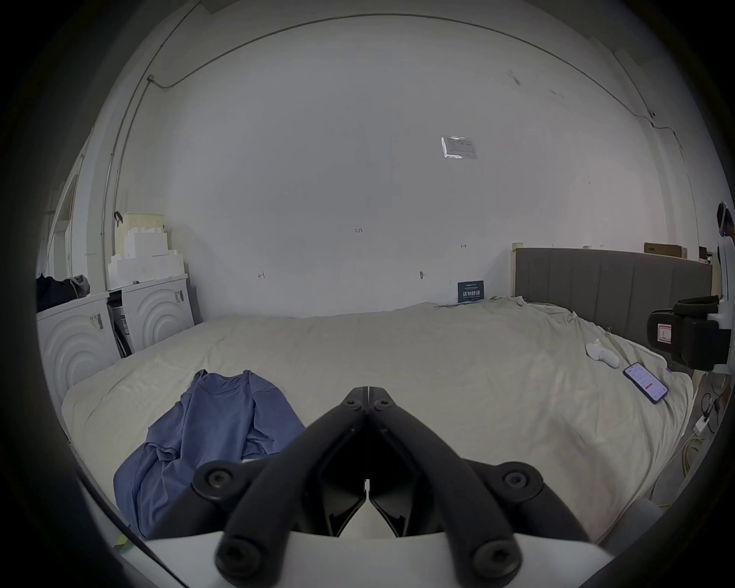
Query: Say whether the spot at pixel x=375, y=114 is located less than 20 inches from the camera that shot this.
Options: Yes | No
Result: No
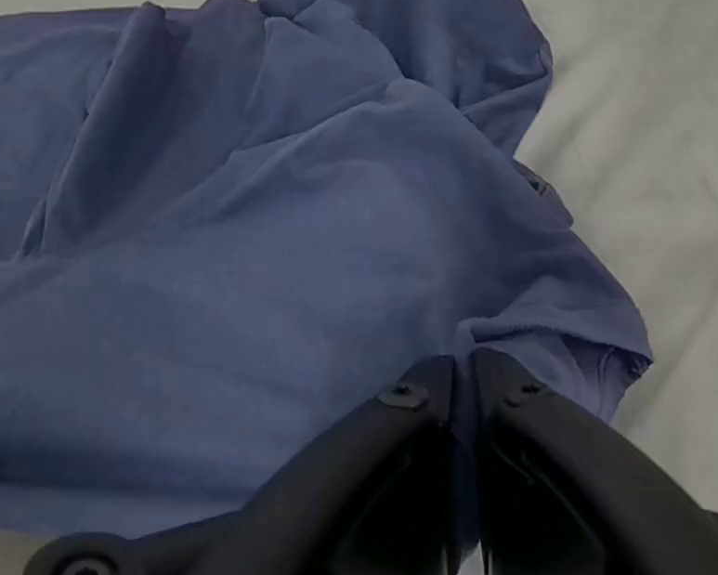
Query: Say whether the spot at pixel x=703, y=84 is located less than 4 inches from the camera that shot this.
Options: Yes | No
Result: No
